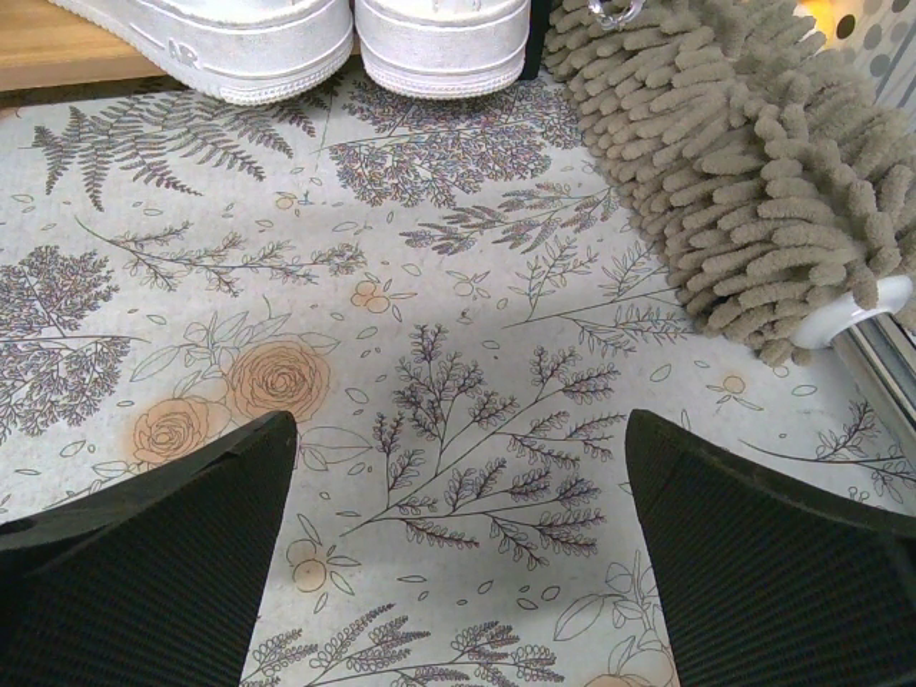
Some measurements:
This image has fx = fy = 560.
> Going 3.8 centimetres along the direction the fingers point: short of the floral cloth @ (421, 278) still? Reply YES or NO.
YES
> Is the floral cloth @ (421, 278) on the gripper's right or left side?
left
